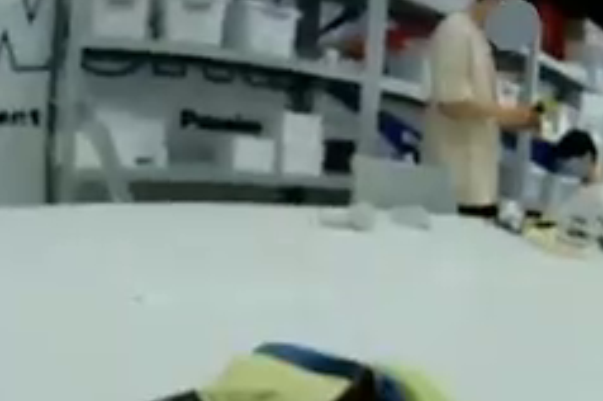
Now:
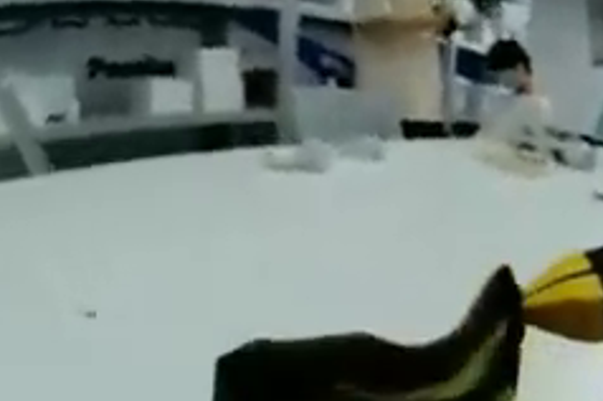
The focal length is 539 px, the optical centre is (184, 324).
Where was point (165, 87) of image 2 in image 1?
[249, 145]
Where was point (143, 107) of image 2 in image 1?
[226, 161]
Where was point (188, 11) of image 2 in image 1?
[279, 75]
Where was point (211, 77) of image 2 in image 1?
[293, 140]
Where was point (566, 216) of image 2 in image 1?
[583, 291]
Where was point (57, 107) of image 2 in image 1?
[146, 151]
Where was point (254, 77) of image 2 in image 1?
[335, 145]
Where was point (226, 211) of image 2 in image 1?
[270, 250]
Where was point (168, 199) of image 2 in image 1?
[224, 235]
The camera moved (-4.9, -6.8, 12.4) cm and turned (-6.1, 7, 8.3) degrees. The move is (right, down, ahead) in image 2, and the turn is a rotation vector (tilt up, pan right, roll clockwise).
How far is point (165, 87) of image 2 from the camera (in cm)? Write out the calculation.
Match in image 1: (249, 145)
Lens distortion: too large to triangulate
Estimated depth ≈ 225.1 cm
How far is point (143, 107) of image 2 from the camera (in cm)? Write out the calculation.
Match in image 1: (226, 161)
Lens distortion: too large to triangulate
Estimated depth ≈ 231.9 cm
